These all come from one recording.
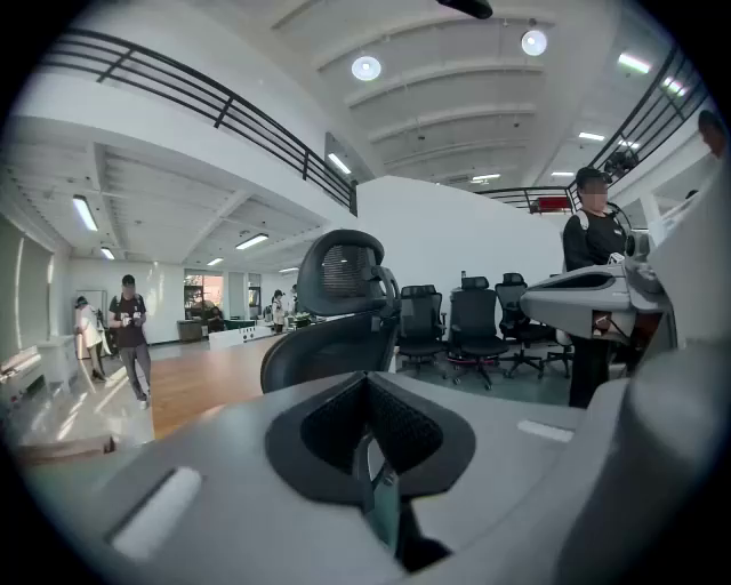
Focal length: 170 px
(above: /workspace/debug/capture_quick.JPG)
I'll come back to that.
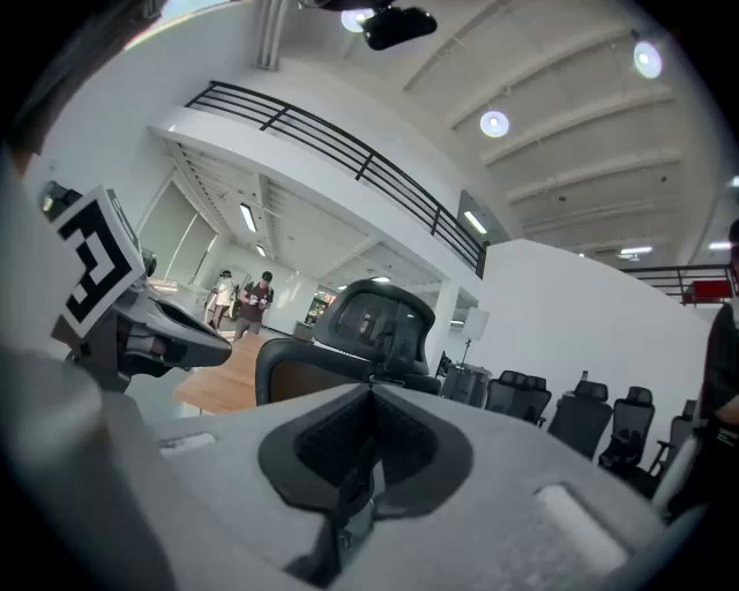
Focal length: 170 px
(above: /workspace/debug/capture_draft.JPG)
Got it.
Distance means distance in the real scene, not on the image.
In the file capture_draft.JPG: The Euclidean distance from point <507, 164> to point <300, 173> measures four hundred ninety-six centimetres.
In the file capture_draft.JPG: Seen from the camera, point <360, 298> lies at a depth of thirty-eight centimetres.
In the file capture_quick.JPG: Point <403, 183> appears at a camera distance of three hundred four centimetres.
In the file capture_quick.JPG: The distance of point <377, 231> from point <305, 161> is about one hundred seventy-eight centimetres.
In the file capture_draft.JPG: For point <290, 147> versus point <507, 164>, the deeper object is point <507, 164>.
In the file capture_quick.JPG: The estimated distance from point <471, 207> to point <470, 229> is forty centimetres.
